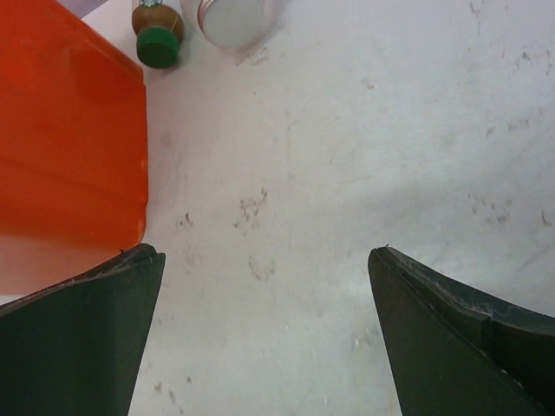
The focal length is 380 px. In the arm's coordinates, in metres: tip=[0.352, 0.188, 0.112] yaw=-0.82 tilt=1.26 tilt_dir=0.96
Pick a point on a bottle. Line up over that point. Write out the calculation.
Bottle: at (159, 26)
Going straight down, the gripper lands at: (359, 282)
Offset right in the picture ≈ -0.168 m
Offset up in the picture ≈ 0.255 m
Picture right, in the arm's axes = (cos(yaw), sin(yaw)) = (cos(-0.82), sin(-0.82)) = (0.682, -0.731)
Picture up, in the arm's axes = (-sin(yaw), cos(yaw)) = (0.731, 0.682)
Move = offset right * picture right + offset up * picture up = -0.168 * (0.682, -0.731) + 0.255 * (0.731, 0.682) = (0.072, 0.297) m
Goal = tip + move = (0.352, 0.188) + (0.072, 0.297) = (0.424, 0.485) m
Length of the move = sqrt(0.072^2 + 0.297^2) = 0.306 m
Already lined up (within 0.02 m)? 0.306 >= 0.02, so no
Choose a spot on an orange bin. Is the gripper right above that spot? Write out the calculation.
Orange bin: at (28, 116)
Going straight down, the gripper lands at: (359, 282)
Offset right in the picture ≈ -0.202 m
Offset up in the picture ≈ 0.122 m
Picture right, in the arm's axes = (cos(yaw), sin(yaw)) = (cos(-0.82), sin(-0.82)) = (0.682, -0.731)
Picture up, in the arm's axes = (-sin(yaw), cos(yaw)) = (0.731, 0.682)
Move = offset right * picture right + offset up * picture up = -0.202 * (0.682, -0.731) + 0.122 * (0.731, 0.682) = (-0.049, 0.231) m
Goal = tip + move = (0.352, 0.188) + (-0.049, 0.231) = (0.303, 0.419) m
Length of the move = sqrt((-0.049)^2 + 0.231^2) = 0.236 m
Lined up (within 0.02 m)? 0.236 >= 0.02, so no
